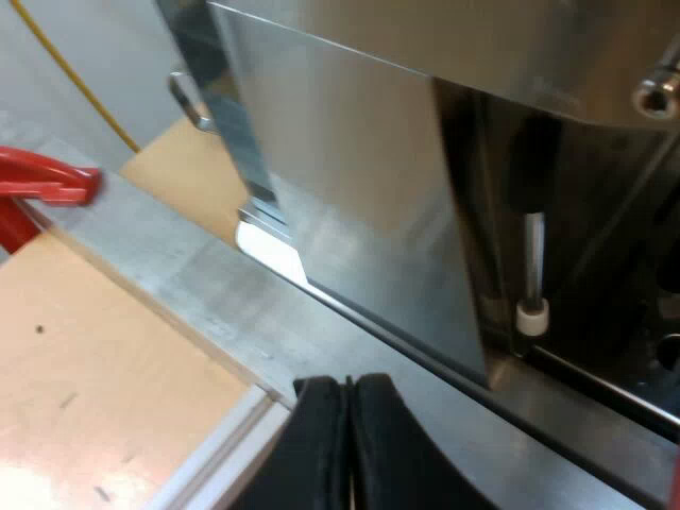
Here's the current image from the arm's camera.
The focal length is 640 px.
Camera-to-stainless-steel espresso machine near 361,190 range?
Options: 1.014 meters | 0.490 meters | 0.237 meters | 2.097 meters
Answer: 0.237 meters
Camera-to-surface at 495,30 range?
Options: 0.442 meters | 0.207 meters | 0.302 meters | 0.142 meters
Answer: 0.142 meters
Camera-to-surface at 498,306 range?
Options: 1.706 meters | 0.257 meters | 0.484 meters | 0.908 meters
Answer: 0.257 meters
